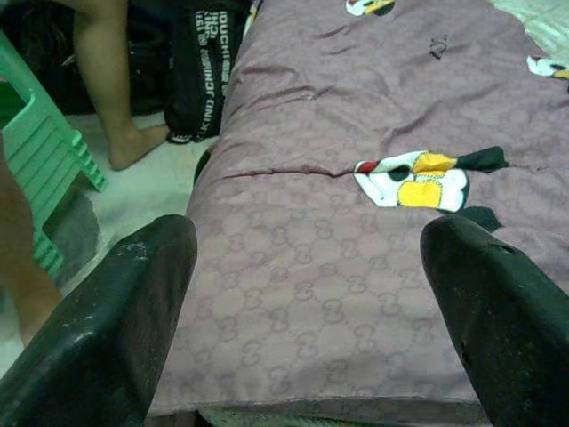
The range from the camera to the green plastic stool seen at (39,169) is 725 millimeters.
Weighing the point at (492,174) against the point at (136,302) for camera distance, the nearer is the point at (136,302).
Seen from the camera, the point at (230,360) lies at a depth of 209 millimeters.
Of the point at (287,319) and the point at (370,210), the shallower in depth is the point at (287,319).
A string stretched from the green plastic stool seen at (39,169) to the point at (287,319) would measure 729 millimeters.
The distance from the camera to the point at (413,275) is 230 millimeters.
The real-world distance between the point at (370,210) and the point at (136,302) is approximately 239 millimeters.
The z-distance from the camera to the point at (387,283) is 228 millimeters.
